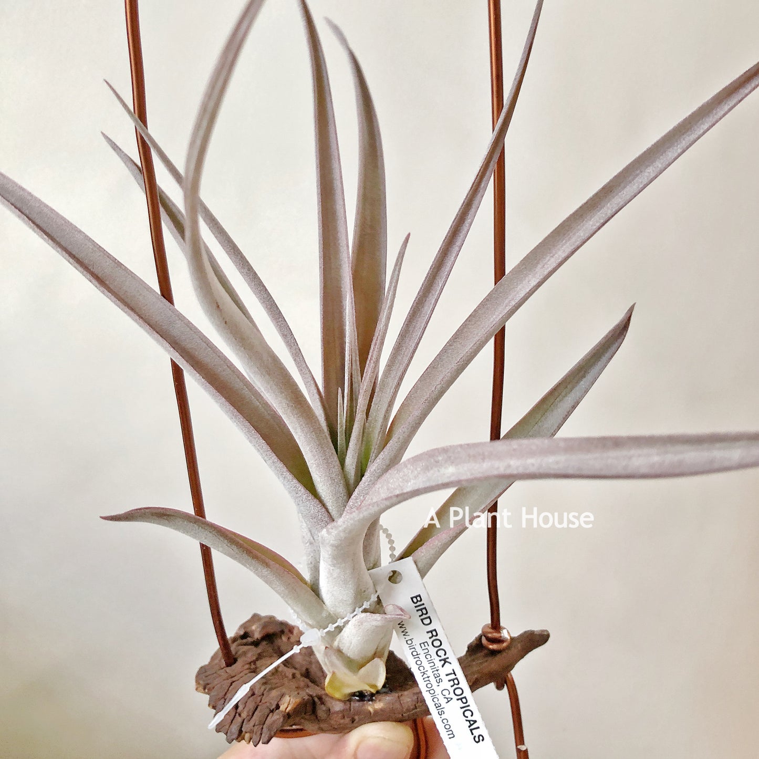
Calculate the distance from the spot at pixel (515, 293) to the wood bark texture at (307, 684). (Unit: mm) Digits only.
Answer: 155
Tell which is farther away: the wood bark texture or the spot at pixel (84, 255).
Answer: wood bark texture
What's the camera depth reading for the silvery green leaf at (366, 214)? (Unit: mm) Digits only.
Answer: 338
Report the depth value at the spot at pixel (303, 428). (Unit: mm) Digits only.
Answer: 298
Looking at this photo, what's the depth of the spot at pixel (515, 293)? (Unit: mm) Digits only.
Answer: 291
